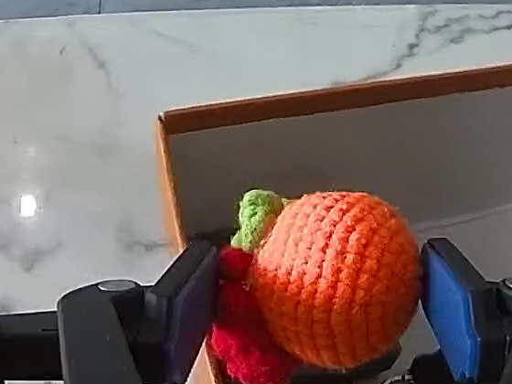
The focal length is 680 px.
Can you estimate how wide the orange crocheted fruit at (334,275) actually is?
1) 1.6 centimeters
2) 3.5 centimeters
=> 2
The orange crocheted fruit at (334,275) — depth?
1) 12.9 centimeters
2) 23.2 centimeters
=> 1
